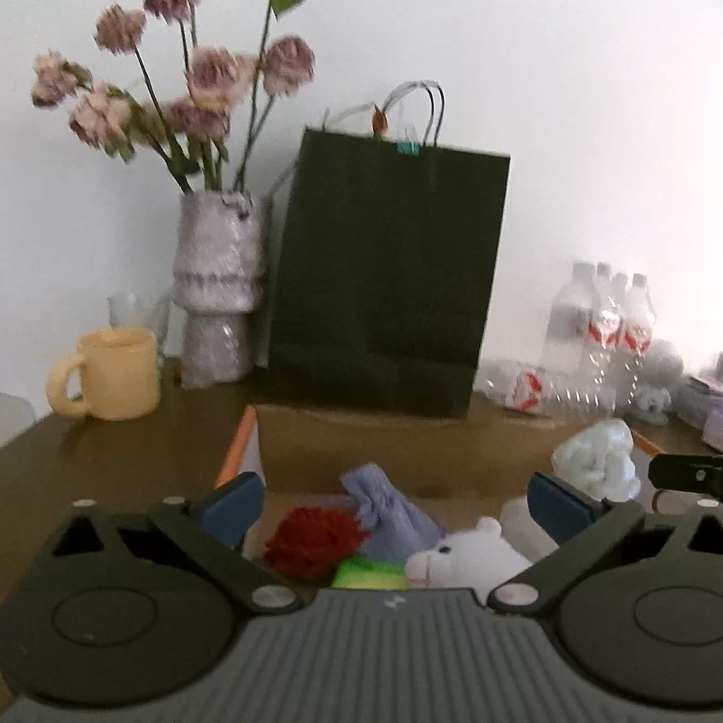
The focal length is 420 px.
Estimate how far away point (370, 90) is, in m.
0.497
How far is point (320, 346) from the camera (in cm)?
48.9
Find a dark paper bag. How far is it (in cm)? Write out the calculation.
Position in the image: (391, 237)
Endpoints: (279, 261), (490, 291)
Size in the image = sqrt((490 - 279)**2 + (291 - 261)**2) = 213 px
True size ~ 25.0 cm
Distance from the camera = focal length * true size / size in the image = 420 * 25.0 / 213 = 49.3 cm
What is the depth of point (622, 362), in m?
0.593
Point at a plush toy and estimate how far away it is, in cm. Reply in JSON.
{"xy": [478, 558], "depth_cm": 18.4}
